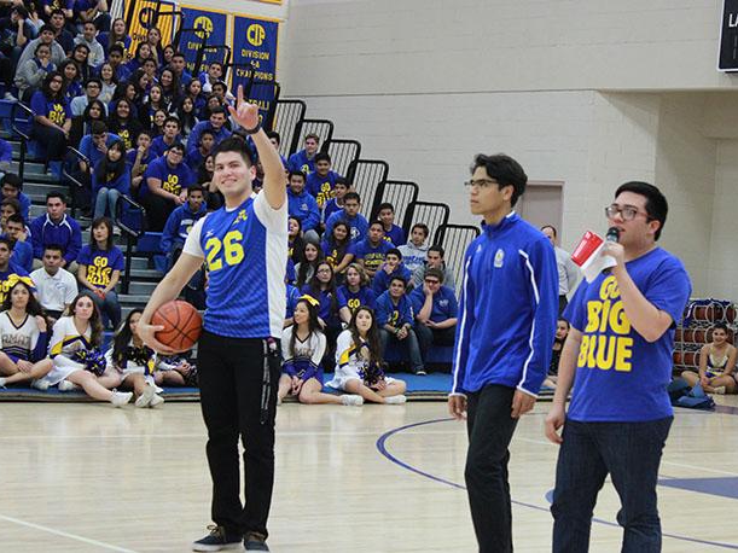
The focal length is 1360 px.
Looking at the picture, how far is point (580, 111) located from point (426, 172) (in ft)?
8.75

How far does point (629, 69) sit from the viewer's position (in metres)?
17.7

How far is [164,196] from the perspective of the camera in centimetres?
1559

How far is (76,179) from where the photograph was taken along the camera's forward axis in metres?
15.5

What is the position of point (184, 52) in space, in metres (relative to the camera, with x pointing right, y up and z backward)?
(-2.78, 3.37, -20.47)

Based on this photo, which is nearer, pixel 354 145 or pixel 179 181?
pixel 179 181

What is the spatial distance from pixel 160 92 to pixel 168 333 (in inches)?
457

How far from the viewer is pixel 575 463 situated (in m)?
4.65

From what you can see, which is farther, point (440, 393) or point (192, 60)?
point (192, 60)

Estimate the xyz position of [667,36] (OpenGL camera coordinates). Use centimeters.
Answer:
(380, 305, -1727)

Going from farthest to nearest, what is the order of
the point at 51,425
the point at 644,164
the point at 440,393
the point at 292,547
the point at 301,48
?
the point at 301,48, the point at 644,164, the point at 440,393, the point at 51,425, the point at 292,547

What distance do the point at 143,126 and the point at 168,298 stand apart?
37.3 ft

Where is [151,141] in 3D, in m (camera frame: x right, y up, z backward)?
(-2.64, 1.63, -16.53)

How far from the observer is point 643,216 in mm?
4630

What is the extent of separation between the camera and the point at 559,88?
18.4 metres

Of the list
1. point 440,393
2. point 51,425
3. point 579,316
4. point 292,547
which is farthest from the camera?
point 440,393

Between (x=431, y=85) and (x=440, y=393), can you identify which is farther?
(x=431, y=85)

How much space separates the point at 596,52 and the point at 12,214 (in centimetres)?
829

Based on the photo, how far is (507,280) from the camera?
511cm

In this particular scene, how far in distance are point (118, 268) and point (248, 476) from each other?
8216 millimetres

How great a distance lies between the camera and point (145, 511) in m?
6.89

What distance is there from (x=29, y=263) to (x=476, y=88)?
7974 mm

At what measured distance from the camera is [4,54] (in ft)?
55.6
